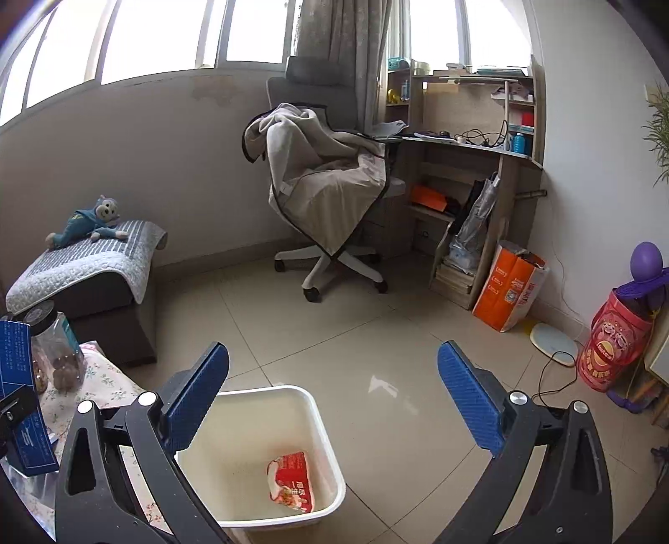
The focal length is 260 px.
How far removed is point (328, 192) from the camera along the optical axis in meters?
0.815

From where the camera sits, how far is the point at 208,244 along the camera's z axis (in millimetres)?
1221

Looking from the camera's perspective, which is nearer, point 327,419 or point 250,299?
point 327,419

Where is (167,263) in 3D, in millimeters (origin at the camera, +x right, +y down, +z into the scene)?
(-850, -52, 1116)

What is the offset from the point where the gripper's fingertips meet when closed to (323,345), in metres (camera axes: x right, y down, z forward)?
(-0.042, 0.203, 0.718)

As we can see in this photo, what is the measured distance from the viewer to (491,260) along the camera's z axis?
3.102 feet

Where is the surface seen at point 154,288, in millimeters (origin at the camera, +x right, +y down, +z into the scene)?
(-831, 69, 981)

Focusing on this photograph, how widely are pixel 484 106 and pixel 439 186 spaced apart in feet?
1.844

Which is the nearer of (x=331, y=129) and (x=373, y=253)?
(x=331, y=129)

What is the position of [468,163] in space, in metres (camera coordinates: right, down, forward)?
(0.698, -0.578, 1.138)

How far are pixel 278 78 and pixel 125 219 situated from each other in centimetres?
100.0

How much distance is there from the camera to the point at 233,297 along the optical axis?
3.494 ft

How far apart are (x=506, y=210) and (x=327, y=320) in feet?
2.891

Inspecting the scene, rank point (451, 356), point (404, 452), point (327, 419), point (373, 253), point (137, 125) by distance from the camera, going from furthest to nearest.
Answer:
1. point (373, 253)
2. point (137, 125)
3. point (327, 419)
4. point (404, 452)
5. point (451, 356)

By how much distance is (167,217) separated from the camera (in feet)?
3.399

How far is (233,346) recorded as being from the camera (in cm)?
80.2

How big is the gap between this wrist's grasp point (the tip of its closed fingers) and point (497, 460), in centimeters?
9.7

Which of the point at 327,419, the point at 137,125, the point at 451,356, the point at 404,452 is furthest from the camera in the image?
the point at 137,125

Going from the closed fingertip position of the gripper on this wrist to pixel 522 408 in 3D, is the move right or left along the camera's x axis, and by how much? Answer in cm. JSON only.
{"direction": "right", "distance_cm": 5.7}

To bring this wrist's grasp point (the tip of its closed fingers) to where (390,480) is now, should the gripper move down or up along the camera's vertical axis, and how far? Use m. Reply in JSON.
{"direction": "down", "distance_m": 0.435}

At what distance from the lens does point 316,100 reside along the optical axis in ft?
3.544

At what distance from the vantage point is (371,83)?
1106 mm

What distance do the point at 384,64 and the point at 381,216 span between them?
99.7 cm

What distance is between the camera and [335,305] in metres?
1.060

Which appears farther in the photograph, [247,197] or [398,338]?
[247,197]

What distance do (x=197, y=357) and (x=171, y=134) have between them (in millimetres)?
971

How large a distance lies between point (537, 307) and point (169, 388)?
1366 millimetres
